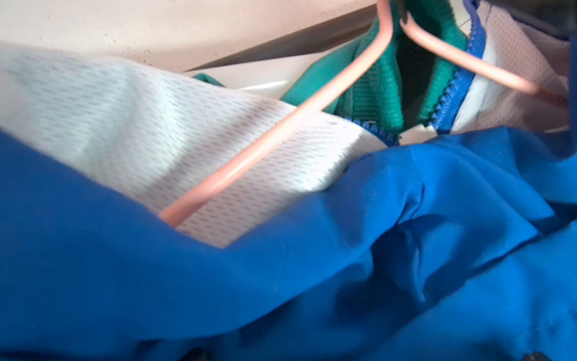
Tell me the distance from the viewpoint to the spot at (224, 54). (Unit: centimetres) 26.5 centimeters
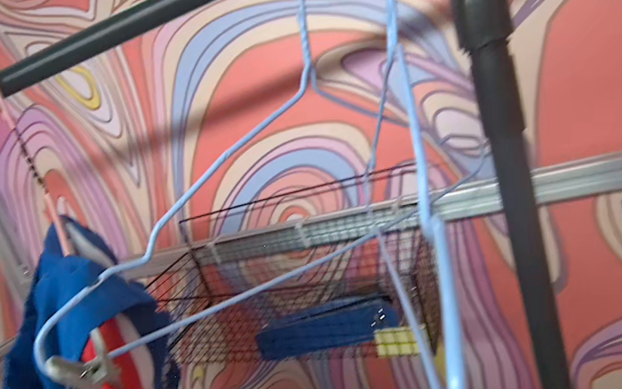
Tell me the distance from the viewpoint to the grey clothespin at (82, 371). (Unit: centimetres) 24.9 centimeters
